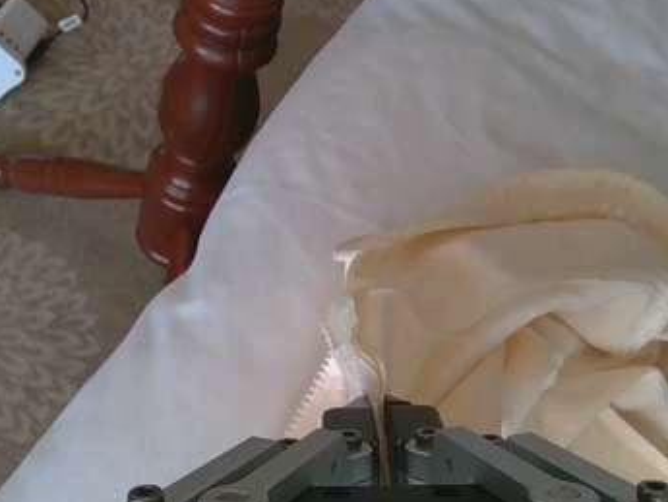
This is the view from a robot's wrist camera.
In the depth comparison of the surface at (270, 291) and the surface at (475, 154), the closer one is the surface at (270, 291).
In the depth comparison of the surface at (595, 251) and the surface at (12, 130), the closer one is the surface at (595, 251).
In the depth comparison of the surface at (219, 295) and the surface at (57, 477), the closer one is the surface at (57, 477).
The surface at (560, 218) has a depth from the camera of 385 millimetres.
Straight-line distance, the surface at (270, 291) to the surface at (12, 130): 963 millimetres.
